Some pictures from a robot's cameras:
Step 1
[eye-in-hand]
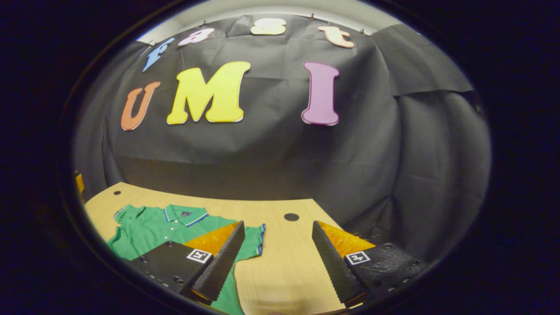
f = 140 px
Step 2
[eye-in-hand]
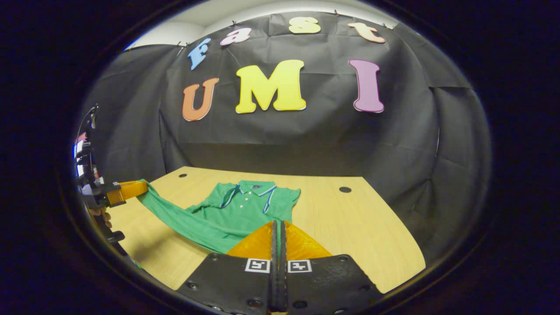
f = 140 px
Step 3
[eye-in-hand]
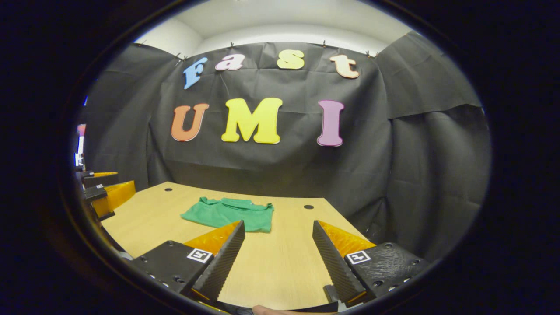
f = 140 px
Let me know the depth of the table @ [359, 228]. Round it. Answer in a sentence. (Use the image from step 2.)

From where the picture was taken, the table @ [359, 228] is about 31 centimeters away.

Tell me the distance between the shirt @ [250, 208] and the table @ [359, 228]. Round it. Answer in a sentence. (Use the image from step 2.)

The distance separating the shirt @ [250, 208] and the table @ [359, 228] is roughly 35 centimeters.

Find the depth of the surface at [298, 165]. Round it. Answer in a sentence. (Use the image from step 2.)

The distance between the lens and the surface at [298, 165] is 67 centimeters.

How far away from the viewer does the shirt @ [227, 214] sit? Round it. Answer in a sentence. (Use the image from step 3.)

The shirt @ [227, 214] lies at roughly 54 centimeters from the camera.

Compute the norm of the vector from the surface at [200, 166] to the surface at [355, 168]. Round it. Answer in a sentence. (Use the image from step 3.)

The distance separating the surface at [200, 166] and the surface at [355, 168] is roughly 95 centimeters.

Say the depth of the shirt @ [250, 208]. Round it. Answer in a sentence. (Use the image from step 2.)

The shirt @ [250, 208] lies at roughly 43 centimeters from the camera.

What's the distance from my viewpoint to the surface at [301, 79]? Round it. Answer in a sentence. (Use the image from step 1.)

Along the camera's viewing axis, the surface at [301, 79] is 47 centimeters out.

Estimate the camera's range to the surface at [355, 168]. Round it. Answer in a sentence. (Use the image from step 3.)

Looking through the camera, the surface at [355, 168] is about 78 centimeters away.

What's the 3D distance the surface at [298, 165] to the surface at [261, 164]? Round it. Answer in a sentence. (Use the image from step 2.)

The estimated distance from the surface at [261, 164] to the surface at [298, 165] is 19 centimeters.

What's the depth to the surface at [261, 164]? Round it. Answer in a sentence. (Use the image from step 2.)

From the lens, the surface at [261, 164] is about 70 centimeters away.

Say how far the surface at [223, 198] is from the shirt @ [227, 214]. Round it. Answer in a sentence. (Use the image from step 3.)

A string stretched from the surface at [223, 198] to the shirt @ [227, 214] would measure 16 centimeters.

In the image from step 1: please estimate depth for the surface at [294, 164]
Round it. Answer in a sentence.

The surface at [294, 164] sits 53 centimeters from the camera.

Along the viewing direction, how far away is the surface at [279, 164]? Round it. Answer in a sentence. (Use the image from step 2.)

The z-distance from the camera to the surface at [279, 164] is 69 centimeters.

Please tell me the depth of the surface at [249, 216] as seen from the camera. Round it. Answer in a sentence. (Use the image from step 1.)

Measured from the camera, the surface at [249, 216] is 43 centimeters away.

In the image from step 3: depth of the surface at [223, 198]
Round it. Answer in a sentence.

The z-distance from the camera to the surface at [223, 198] is 67 centimeters.

